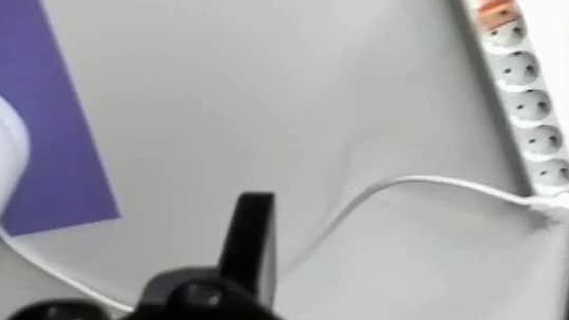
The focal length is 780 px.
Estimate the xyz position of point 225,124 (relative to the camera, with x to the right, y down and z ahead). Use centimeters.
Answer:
(-5.5, -3.4, 75.1)

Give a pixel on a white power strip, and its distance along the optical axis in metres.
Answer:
(523, 99), 0.719 metres

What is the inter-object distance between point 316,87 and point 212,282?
621 mm

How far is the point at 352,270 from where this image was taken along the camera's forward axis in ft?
2.828

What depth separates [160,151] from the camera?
0.762 metres

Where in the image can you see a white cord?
(424, 181)

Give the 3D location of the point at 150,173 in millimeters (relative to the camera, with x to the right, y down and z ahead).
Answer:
(-130, 13, 775)

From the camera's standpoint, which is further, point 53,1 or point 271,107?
point 271,107

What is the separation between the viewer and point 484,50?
2.244ft

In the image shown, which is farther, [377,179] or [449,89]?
[377,179]

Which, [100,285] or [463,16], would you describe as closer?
[463,16]

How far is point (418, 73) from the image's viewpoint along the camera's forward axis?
0.733m

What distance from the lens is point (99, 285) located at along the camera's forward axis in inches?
33.33

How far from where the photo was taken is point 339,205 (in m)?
0.812

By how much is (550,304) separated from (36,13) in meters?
0.646

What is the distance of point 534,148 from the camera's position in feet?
2.458

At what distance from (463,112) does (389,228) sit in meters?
0.155

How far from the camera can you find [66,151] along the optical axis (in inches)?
29.75

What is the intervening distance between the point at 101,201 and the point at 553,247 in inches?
19.39
